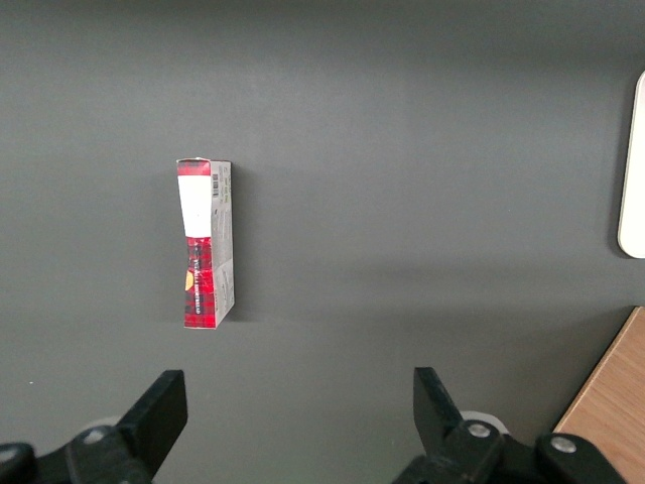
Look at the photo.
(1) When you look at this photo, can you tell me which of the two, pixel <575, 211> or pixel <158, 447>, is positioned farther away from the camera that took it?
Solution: Pixel <575, 211>
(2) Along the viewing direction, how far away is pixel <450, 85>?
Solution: 50.3 centimetres
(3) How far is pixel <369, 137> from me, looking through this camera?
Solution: 51.7 centimetres
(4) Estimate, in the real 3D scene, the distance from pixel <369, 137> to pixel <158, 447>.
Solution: 46.1 centimetres
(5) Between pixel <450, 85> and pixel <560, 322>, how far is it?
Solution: 37.4 centimetres
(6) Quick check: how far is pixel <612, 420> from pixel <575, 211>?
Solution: 28.3 centimetres
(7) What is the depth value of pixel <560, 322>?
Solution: 56.9 centimetres
